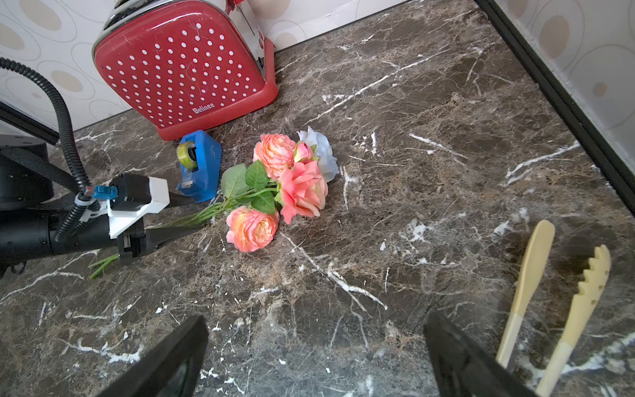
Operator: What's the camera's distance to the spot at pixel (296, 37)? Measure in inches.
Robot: About 21.5 inches
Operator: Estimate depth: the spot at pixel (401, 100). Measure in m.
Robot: About 0.380 metres
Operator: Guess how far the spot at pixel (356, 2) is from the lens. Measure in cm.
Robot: About 49.9 centimetres
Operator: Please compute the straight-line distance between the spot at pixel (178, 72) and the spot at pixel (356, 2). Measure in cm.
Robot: About 39.7 centimetres
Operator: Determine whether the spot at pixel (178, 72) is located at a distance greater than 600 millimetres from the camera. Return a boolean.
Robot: False
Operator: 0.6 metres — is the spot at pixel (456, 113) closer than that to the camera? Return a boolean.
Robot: True
